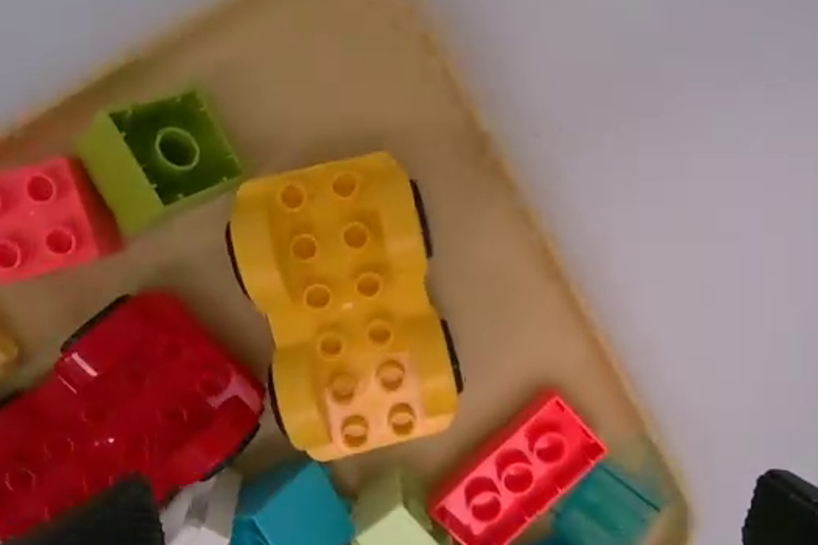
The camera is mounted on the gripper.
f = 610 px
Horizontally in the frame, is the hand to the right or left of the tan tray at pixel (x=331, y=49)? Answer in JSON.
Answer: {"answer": "right"}
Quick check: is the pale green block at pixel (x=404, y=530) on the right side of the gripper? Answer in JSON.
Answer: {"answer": false}
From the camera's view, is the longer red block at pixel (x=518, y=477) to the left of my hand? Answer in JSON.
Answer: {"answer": false}
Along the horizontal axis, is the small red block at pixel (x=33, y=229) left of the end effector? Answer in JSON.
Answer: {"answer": true}
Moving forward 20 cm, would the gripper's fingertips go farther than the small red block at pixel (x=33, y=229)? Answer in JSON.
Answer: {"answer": true}
